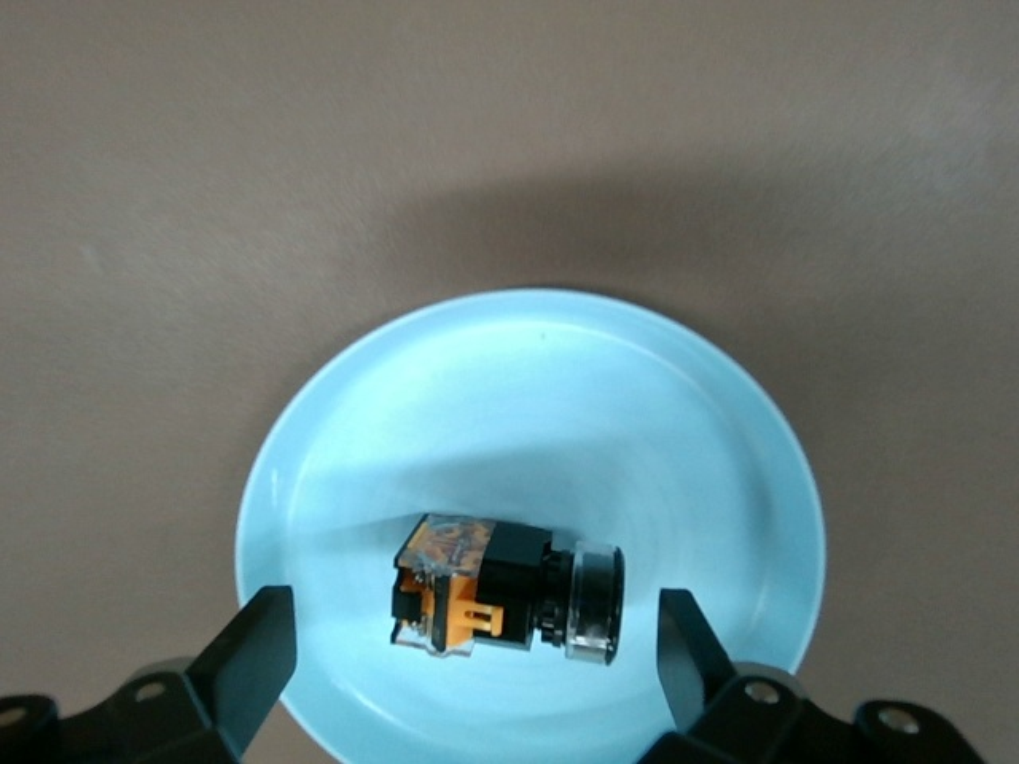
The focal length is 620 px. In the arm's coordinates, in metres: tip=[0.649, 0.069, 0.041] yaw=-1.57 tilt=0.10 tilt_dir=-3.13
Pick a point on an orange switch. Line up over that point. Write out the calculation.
Orange switch: pixel (505, 584)
Going straight down, the gripper lands at: (477, 603)
Error right in the picture ≈ 0.008 m
Error up in the picture ≈ 0.004 m
Picture right, in the arm's axes = (cos(yaw), sin(yaw)) = (cos(-1.57), sin(-1.57)) = (0.001, -1.000)
Picture up, in the arm's axes = (-sin(yaw), cos(yaw)) = (1.000, 0.001)
Move = error right × picture right + error up × picture up = 0.008 × (0.001, -1.000) + 0.004 × (1.000, 0.001) = (0.004, -0.008) m
Goal = tip + move = (0.649, 0.069) + (0.004, -0.008) = (0.653, 0.061) m
Distance to move = √(0.004² + (-0.008)²) = 0.009 m
Lined up to begin with (within 0.02 m)? 0.009 < 0.02, so yes
